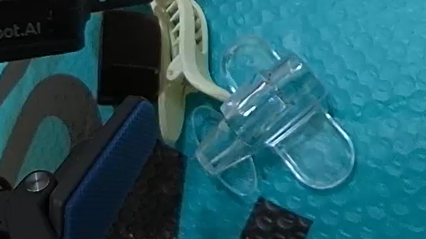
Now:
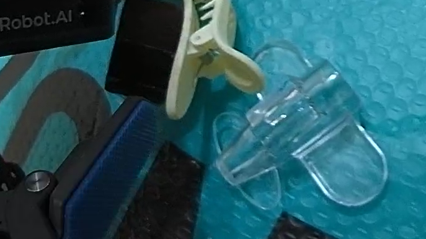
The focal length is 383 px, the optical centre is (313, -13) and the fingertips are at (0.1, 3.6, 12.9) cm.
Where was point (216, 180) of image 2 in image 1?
[197, 170]
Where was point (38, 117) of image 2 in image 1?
[33, 121]
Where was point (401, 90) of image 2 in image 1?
[364, 77]
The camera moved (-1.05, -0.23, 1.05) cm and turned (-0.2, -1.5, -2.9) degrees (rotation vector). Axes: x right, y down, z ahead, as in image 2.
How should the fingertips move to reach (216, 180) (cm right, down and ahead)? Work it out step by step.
Same point in image 1: (197, 170)
Lens distortion: large, but it mostly cancels out here
With the camera's turn undone = (197, 170) rotated by (0.2, 1.5, 2.9) degrees = (199, 161)
Shift in y = 161 - 180 = -19 px
Pixels from centre = 161 - (-13) = 174 px
Depth = (focal length * move down - pixels from centre * move ahead) / shift = (383 * (-0.23) - 174 * 1.05) / (-19) = (-88.09 - 182.7) / (-19) = -270.79 / (-19) = 14.3 cm
Right of the camera: about -4.1 cm
Down from the camera: about 8.2 cm
From the fingertips = (right, down, depth) - fingertips = (-4.1, 8.2, 14.3) - (0.1, 3.6, 12.9) = (-4.2, 4.6, 1.4) cm
Between the fingers? no
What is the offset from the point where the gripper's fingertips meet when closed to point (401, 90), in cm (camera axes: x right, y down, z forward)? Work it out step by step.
Same point in image 1: (364, 77)
Lens distortion: too large to triangulate
Estimated depth: about 13.9 cm
Right of the camera: about 3.4 cm
Down from the camera: about 3.9 cm
From the fingertips = (right, down, depth) - fingertips = (3.4, 3.9, 13.9) - (0.1, 3.6, 12.9) = (3.3, 0.3, 1.0) cm
Between the fingers? maybe
